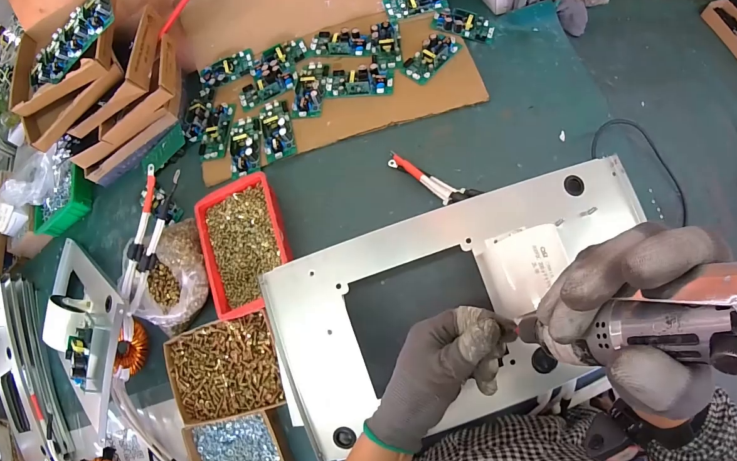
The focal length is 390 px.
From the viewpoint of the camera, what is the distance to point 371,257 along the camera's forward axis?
16.77 inches

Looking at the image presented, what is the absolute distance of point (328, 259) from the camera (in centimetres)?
43.4

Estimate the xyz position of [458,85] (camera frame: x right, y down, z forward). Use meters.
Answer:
(0.147, -0.251, 0.620)

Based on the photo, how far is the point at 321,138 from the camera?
642mm

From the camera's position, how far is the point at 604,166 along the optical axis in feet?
1.324

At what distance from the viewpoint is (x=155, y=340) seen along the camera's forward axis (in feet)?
1.977

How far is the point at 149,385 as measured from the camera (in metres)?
0.597

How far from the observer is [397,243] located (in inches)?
16.68

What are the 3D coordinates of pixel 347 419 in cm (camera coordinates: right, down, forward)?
(-2.8, 20.2, 38.2)

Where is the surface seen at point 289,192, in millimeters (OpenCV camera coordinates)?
(-131, -64, 633)

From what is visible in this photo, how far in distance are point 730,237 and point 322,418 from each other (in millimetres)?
729

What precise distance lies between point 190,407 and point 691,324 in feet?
2.106

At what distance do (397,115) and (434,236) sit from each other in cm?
29.1

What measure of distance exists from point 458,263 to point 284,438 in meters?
0.364

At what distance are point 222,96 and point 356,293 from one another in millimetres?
477

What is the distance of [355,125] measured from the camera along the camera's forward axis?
63.7 centimetres

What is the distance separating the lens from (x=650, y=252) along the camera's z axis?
0.360 feet

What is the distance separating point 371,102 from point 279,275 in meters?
0.352
